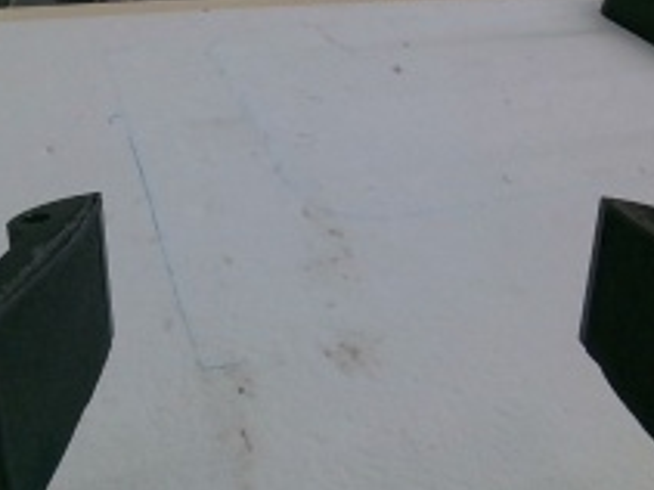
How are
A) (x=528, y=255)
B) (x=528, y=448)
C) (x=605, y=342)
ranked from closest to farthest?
(x=605, y=342), (x=528, y=448), (x=528, y=255)

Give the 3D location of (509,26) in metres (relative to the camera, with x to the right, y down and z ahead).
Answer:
(0.114, -0.137, 0.419)

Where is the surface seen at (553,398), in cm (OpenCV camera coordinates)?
(6.4, 4.3, 19.9)

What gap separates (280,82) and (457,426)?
0.650ft

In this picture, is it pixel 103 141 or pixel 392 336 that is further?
pixel 103 141

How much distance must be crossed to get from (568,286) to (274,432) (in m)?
0.117

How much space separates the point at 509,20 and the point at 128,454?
0.366 metres

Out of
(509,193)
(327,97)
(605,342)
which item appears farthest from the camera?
(327,97)

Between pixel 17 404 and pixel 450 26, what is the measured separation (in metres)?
0.387

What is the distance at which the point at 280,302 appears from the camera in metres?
0.214

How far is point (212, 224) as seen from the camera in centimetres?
23.8

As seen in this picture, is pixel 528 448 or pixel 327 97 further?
pixel 327 97

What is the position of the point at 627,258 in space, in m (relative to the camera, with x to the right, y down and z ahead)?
(0.041, 0.002, 0.096)

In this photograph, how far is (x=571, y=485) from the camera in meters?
0.178

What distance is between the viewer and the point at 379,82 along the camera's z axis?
0.338 meters

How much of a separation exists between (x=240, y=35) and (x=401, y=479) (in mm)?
269

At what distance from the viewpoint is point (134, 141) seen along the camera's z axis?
10.76 inches

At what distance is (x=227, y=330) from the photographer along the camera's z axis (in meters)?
0.203

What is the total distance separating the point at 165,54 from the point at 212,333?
7.53 inches

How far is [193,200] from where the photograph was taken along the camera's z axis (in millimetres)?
248

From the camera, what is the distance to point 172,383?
0.607 feet

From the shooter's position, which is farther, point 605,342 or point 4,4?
point 4,4

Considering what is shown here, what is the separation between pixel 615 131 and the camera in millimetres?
326
